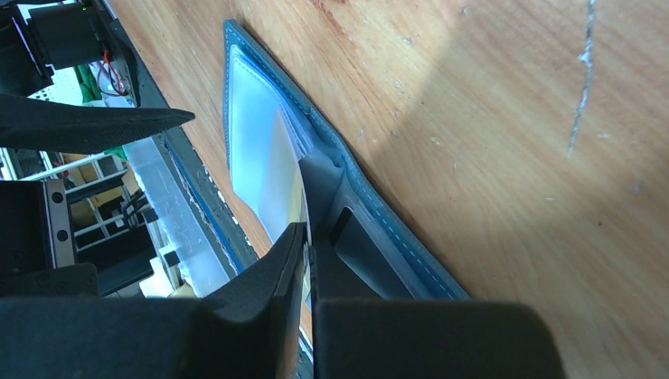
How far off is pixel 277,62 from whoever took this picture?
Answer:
approx. 14.4 cm
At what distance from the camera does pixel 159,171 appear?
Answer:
approx. 50.1 cm
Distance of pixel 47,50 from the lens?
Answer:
approx. 38.0 cm
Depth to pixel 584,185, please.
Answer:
approx. 7.1 cm
